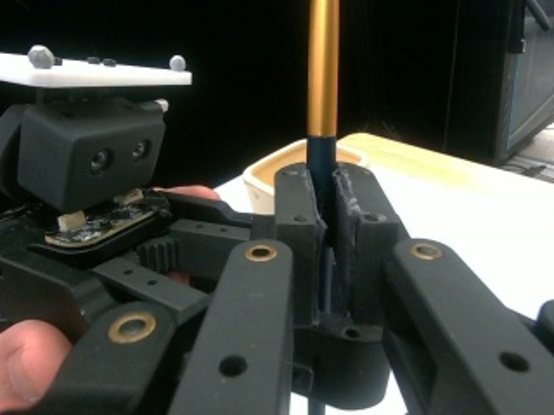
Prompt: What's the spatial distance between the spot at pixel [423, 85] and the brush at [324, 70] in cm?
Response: ~138cm.

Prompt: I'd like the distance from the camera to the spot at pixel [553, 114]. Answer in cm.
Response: ~176cm.

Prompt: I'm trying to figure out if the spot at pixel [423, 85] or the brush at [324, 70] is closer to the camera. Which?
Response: The brush at [324, 70].

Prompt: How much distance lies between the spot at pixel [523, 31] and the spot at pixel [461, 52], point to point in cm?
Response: ~27cm.

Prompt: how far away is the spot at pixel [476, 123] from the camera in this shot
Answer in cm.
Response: ~137cm.

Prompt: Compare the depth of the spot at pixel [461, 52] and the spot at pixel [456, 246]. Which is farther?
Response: The spot at pixel [461, 52].

